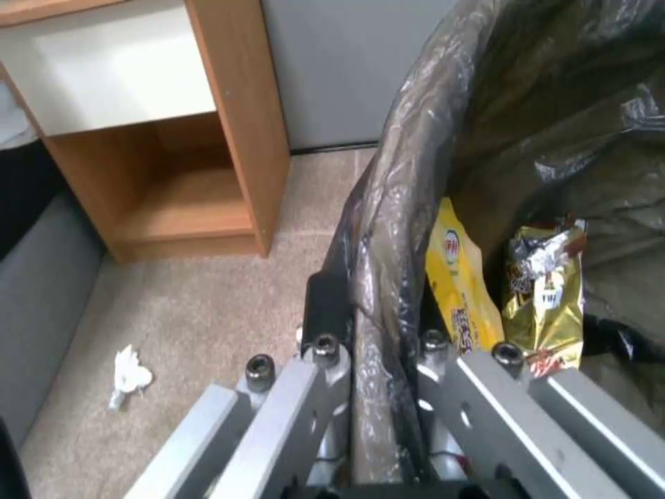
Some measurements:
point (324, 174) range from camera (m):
0.941
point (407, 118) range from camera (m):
0.116
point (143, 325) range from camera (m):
0.743
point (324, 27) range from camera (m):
0.818
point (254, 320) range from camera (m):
0.703
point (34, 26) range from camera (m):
0.550
